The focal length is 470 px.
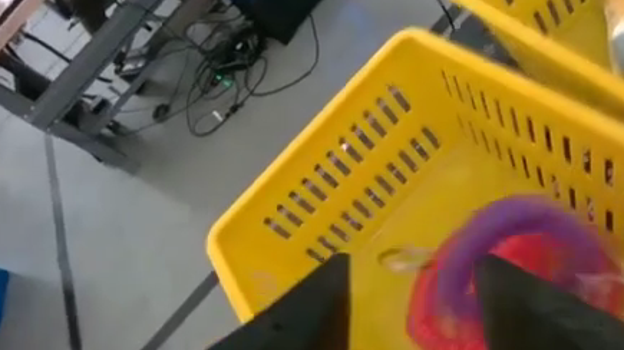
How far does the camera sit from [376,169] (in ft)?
0.61

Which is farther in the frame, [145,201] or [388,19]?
[145,201]

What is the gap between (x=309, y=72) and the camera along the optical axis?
2.09m

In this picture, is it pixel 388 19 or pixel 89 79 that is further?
pixel 89 79

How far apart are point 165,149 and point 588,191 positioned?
2.58 metres

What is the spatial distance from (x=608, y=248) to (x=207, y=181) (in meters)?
2.12

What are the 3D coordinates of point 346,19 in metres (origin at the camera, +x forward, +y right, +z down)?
(2.114, 0.160, -0.703)

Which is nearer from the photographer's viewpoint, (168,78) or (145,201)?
(145,201)

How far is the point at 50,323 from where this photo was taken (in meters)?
2.41

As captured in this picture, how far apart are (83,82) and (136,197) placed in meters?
0.61

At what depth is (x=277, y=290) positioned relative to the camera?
17.1 cm

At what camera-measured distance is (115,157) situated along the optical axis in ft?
8.66

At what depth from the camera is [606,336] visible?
60 mm

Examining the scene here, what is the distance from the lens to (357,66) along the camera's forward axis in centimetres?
190.0

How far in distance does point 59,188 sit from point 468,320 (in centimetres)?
339.7

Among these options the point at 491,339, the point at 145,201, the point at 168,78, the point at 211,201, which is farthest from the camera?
the point at 168,78

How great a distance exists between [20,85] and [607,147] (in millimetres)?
2830

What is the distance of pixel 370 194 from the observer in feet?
0.63

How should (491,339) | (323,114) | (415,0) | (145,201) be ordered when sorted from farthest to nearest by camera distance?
(145,201) > (415,0) > (323,114) > (491,339)

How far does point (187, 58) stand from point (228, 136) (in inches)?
36.48

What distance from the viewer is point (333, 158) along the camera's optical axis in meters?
0.18

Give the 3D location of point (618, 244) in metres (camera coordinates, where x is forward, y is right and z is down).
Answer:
(0.135, 0.097, 0.022)

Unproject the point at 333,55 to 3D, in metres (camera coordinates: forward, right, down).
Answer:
(2.044, 0.099, -0.521)
